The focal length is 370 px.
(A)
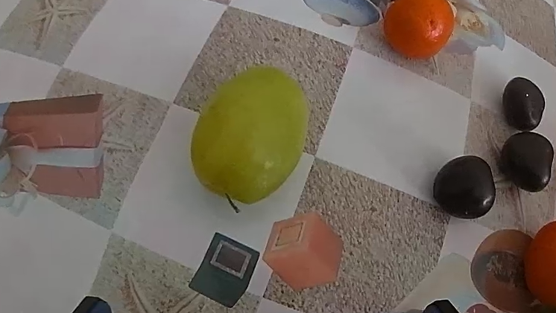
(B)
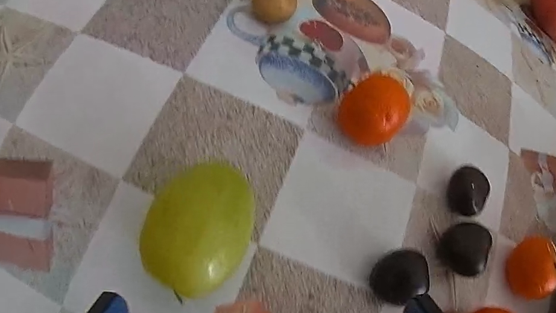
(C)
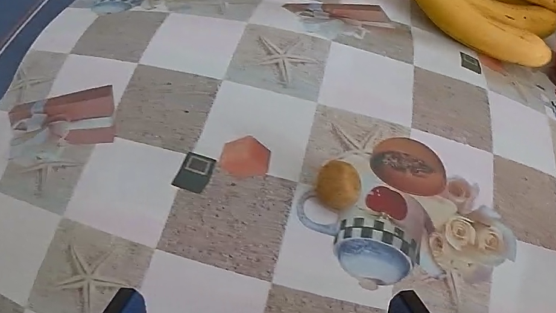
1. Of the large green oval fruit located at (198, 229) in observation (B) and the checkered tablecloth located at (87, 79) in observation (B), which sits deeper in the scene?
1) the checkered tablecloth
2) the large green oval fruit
1
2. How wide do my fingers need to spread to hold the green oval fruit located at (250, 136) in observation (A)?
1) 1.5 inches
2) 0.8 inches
1
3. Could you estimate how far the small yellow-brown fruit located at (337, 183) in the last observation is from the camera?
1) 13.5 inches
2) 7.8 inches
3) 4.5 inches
2
